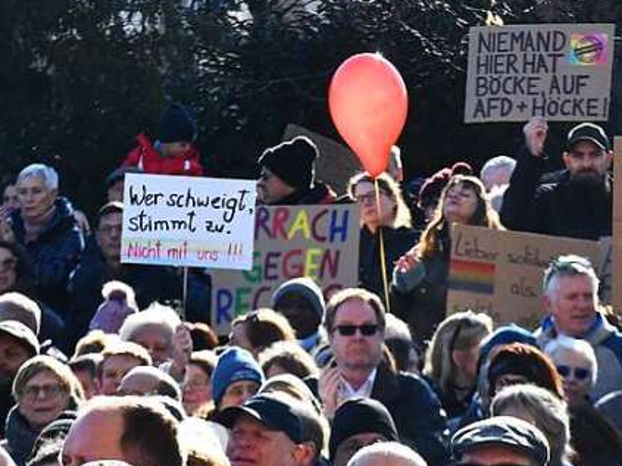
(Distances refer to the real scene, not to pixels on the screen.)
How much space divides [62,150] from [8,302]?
2424cm

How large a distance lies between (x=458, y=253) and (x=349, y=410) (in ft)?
25.6

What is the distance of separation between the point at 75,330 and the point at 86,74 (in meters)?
20.2

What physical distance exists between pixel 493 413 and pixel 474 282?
837 cm

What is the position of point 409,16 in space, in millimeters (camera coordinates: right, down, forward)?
(801, -1757, 43929)

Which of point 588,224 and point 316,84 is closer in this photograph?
point 588,224

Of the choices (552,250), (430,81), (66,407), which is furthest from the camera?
(430,81)

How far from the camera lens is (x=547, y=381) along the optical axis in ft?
65.5

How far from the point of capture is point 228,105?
48.0 m

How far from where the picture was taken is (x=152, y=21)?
173 ft

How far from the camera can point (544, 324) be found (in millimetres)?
24507

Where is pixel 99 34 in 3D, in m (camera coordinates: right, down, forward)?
(-2.02, -1.90, 51.66)

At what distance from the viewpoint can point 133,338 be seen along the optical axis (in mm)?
24835

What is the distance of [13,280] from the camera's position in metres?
30.8

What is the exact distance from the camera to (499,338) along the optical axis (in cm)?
2191

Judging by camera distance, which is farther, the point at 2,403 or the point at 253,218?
the point at 253,218

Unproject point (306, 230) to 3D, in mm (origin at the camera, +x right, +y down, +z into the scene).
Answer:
(-24, -16, 29392)

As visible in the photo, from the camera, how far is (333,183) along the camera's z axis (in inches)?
1688

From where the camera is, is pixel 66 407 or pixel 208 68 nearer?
pixel 66 407

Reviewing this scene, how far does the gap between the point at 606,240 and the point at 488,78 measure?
394 centimetres

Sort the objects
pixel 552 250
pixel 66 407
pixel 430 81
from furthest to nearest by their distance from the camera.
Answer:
pixel 430 81
pixel 552 250
pixel 66 407

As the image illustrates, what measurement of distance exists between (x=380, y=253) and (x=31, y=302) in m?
5.67

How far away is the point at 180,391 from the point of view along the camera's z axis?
842 inches
